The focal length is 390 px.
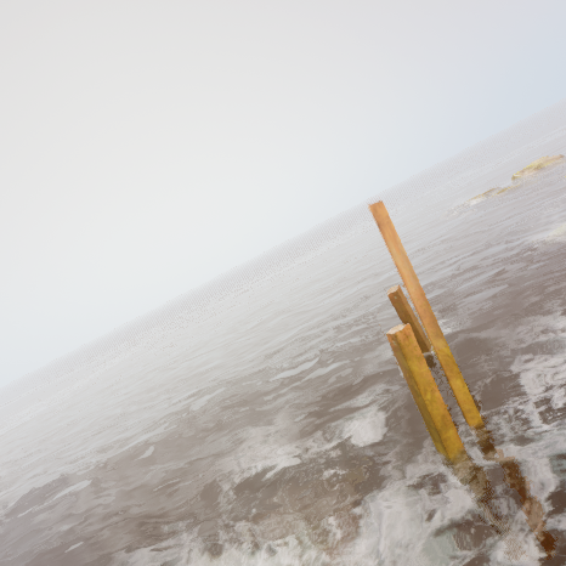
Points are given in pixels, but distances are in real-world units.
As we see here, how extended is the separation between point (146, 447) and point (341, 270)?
30061 millimetres

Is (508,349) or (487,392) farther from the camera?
(508,349)

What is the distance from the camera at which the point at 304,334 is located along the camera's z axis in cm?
2638

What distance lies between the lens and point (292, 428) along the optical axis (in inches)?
579

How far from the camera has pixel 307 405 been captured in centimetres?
1587

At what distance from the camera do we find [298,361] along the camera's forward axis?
71.1 ft

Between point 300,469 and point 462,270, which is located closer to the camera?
point 300,469

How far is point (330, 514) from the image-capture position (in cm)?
902

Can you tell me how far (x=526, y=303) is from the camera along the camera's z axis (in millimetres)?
14617

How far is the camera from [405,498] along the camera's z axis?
8953mm

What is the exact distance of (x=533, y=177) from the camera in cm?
3568

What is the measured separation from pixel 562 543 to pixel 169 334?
76.4m

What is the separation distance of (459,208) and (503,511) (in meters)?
39.1

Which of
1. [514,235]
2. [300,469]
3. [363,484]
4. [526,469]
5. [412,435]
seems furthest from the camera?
[514,235]

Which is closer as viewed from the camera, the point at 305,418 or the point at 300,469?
the point at 300,469

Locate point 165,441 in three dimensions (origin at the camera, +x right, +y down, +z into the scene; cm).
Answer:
(-584, 779, 2020)

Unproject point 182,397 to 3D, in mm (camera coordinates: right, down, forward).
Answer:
(-6640, 7480, 26607)

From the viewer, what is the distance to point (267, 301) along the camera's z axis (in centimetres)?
5148

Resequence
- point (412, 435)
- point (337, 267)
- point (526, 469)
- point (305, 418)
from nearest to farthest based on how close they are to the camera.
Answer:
1. point (526, 469)
2. point (412, 435)
3. point (305, 418)
4. point (337, 267)

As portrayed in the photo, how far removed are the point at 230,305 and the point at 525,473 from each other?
6666 centimetres

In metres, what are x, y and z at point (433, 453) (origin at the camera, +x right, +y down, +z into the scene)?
(3.62, 4.07, 9.80)

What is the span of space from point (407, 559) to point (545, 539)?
7.74 ft

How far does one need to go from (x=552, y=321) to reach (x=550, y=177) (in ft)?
91.2
